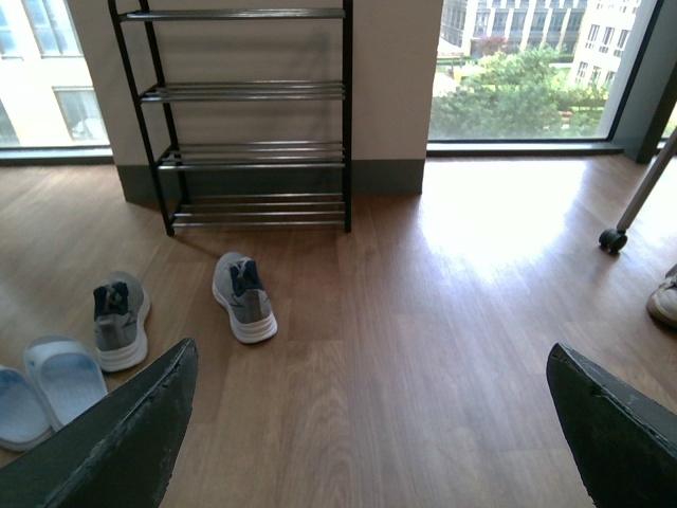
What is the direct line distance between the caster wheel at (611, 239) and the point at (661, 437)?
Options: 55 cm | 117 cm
117 cm
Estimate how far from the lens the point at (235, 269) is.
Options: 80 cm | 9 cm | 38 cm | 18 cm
80 cm
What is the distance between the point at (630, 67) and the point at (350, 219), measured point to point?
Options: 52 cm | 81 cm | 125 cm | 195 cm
125 cm
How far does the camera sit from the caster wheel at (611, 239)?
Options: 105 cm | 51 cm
105 cm
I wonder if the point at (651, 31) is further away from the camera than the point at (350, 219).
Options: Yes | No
Yes
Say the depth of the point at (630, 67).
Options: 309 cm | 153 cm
153 cm
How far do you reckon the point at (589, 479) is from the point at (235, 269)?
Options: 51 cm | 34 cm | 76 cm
76 cm
